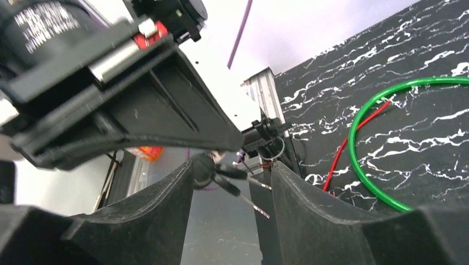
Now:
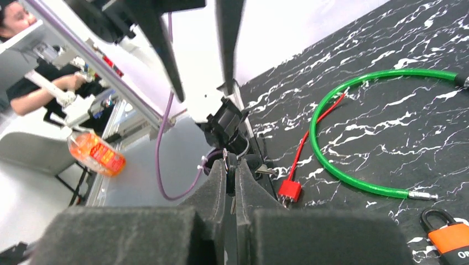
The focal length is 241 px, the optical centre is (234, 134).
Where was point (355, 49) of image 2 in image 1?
[406, 45]
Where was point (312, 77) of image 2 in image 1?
[354, 74]
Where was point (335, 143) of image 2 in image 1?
[374, 156]
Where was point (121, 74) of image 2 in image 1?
hidden
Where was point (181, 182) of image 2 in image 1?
hidden
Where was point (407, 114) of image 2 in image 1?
[460, 133]
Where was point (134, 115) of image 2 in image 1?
hidden
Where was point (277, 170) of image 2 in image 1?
[312, 177]
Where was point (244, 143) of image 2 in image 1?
[280, 144]
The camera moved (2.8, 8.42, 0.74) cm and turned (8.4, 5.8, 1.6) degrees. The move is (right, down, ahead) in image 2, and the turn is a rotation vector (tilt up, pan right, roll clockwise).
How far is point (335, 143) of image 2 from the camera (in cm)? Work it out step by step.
Match in image 1: (374, 156)
Lens distortion: small
Corrected for the turn = (374, 156) rotated by (-8.4, -5.8, -1.6) degrees = (347, 187)
Disparity in y = 187 - 143 = 44 px
Pixels from centre = 187 - 134 = 53 px
Depth = (focal length × move down - pixels from centre × move ahead) / disparity = (241 × 8.42 - 53 × 0.74) / 44 = (2029.22 - 39.22) / 44 = 1990 / 44 = 45.2 cm
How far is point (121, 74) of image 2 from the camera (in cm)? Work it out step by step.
Match in image 1: hidden, so can't triangulate
Estimated depth ≈ 72.4 cm
